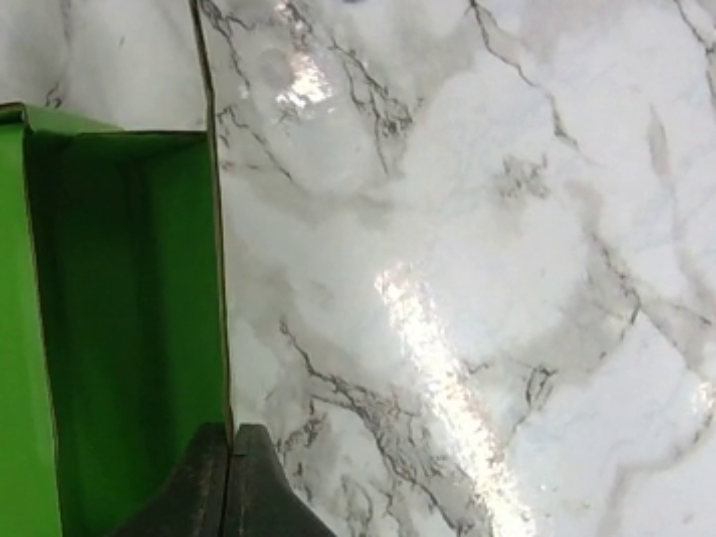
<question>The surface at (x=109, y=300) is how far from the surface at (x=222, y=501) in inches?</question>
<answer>3.0 in</answer>
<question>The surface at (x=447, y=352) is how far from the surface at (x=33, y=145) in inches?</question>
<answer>5.5 in</answer>
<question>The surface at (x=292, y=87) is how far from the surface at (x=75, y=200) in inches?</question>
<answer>3.4 in</answer>
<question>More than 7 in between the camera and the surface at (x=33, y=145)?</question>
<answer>no</answer>
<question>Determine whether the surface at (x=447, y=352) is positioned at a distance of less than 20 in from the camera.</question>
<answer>yes</answer>
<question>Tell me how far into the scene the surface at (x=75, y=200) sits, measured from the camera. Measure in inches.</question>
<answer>6.2 in</answer>
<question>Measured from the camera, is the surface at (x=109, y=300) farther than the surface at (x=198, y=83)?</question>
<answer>no</answer>
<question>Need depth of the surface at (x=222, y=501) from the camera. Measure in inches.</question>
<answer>4.0 in</answer>
